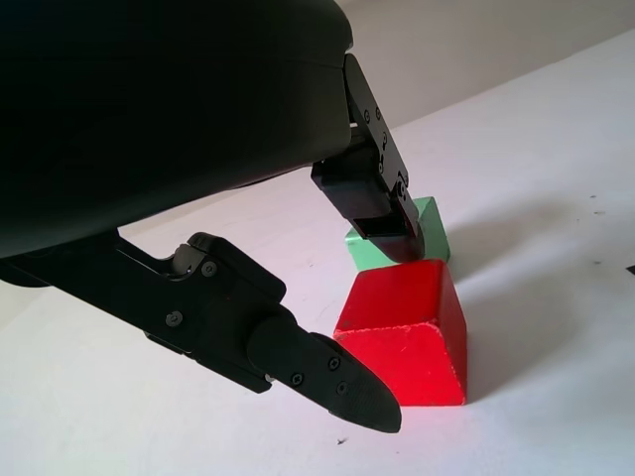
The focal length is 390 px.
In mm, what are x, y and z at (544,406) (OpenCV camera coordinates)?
(92, 69, 155)

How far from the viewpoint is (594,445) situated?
0.450 feet

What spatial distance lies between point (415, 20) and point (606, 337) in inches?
19.15

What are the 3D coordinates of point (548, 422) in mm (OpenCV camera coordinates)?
(90, 73, 149)

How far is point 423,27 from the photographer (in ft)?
1.725

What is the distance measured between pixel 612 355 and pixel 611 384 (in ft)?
0.046

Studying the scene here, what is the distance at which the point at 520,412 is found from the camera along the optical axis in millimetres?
157

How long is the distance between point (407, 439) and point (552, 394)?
62 mm

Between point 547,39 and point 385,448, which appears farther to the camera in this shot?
point 547,39

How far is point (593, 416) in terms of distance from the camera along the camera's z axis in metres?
0.145

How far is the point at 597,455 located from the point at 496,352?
55 mm

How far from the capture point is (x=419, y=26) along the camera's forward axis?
1.725ft

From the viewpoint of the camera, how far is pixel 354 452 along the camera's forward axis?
0.559 feet

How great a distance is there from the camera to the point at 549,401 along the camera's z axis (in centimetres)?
15.6

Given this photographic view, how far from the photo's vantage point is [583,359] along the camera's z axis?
0.164 meters

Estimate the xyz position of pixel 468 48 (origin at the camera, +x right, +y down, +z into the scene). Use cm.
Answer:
(20.9, -25.5, 53.0)

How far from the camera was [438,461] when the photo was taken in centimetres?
15.3

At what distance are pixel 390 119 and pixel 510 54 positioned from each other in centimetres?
18.2

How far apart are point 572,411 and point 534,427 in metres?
0.016
